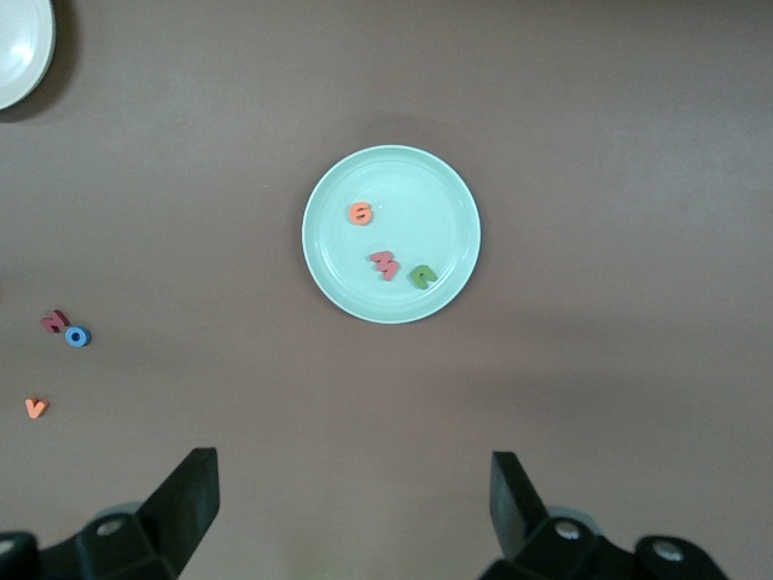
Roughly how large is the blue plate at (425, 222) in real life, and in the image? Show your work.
Physical span ≈ 19.9 cm
Opposite edges: (391, 145), (391, 323)
Span in pixels = 323 − 145 = 178 px
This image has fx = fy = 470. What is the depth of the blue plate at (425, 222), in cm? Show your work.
Depth = focal length × physical span / span in pixels = 470 × 19.9 / 178 = 52.5 cm
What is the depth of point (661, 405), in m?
0.584
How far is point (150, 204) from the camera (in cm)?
54.0
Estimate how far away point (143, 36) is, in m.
0.505
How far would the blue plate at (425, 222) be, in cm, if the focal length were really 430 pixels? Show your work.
Depth = focal length × physical span / span in pixels = 430 × 19.9 / 178 = 48.1 cm
